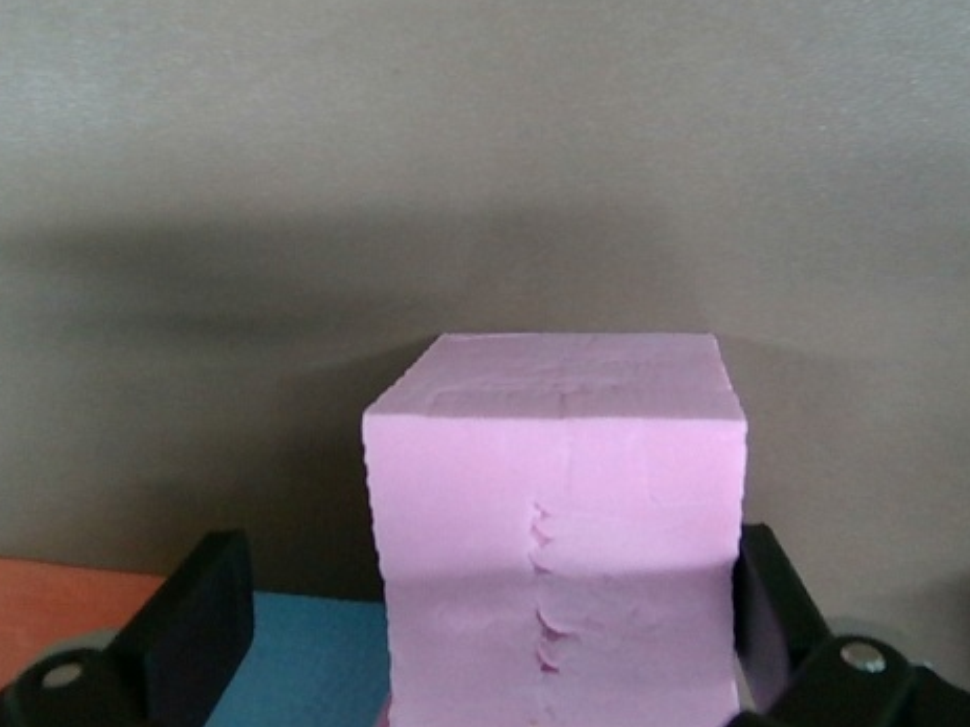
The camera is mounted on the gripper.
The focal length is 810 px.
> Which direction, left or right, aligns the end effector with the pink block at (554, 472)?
right
